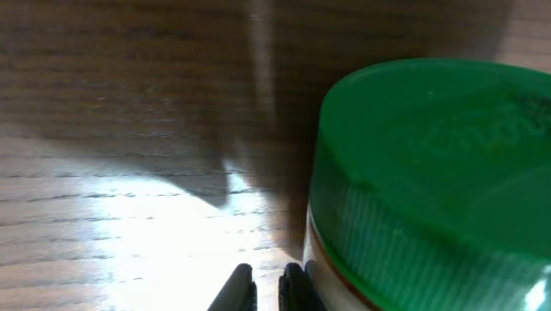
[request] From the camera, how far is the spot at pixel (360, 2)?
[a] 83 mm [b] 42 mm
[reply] a
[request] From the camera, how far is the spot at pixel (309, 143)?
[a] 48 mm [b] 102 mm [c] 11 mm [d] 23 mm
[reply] b
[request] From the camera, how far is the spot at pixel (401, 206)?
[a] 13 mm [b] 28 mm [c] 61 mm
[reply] c
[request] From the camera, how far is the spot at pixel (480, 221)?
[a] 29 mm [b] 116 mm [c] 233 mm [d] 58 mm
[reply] d
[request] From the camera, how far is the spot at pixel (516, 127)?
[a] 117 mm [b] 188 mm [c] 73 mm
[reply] c
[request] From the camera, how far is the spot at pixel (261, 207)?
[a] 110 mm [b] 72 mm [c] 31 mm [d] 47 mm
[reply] a
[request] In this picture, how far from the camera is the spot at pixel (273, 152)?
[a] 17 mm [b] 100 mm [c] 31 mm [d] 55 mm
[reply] b
